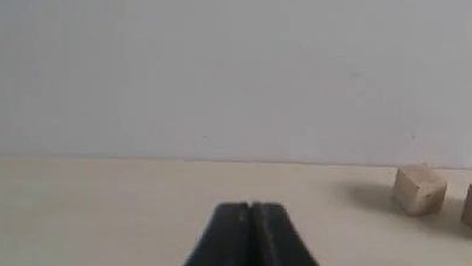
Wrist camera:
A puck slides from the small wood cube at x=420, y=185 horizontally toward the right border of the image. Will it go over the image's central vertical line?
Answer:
no
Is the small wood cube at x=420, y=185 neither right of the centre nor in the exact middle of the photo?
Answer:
no
